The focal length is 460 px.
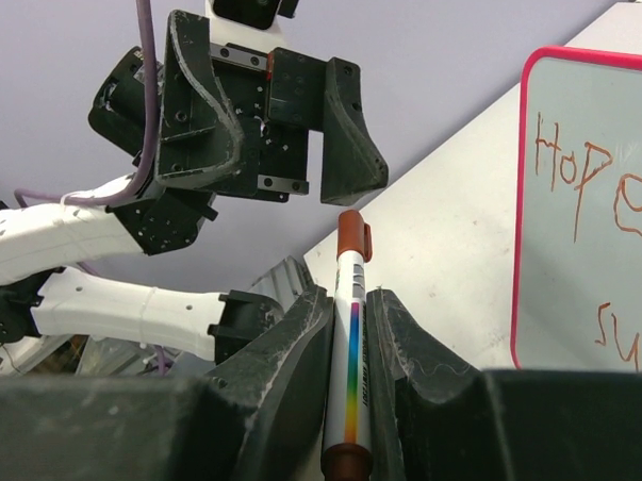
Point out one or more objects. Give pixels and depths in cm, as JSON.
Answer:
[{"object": "white marker", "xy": [347, 348], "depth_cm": 11.5}, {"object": "brown cap", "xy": [352, 233], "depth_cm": 18.3}]

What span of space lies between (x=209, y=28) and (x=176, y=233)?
0.603 feet

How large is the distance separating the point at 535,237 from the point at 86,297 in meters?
0.46

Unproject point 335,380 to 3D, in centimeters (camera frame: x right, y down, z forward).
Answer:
(0.4, 3.3, 10.8)

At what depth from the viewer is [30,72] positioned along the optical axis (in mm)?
642

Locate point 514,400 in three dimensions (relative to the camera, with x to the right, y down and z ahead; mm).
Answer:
(13, 11, 30)

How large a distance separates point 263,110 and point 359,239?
0.17 metres

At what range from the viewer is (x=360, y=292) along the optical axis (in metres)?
0.15

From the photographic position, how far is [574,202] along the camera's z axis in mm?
278

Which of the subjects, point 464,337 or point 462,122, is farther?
point 462,122

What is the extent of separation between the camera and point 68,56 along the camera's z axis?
0.64 meters

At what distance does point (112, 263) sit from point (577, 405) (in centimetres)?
84.9

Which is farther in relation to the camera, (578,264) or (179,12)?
(578,264)

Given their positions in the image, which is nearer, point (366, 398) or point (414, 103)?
point (366, 398)

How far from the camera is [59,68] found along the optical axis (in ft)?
2.12

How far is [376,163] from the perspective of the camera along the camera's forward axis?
0.25 meters

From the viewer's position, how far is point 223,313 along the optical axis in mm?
528

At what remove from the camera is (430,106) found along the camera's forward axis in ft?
2.59
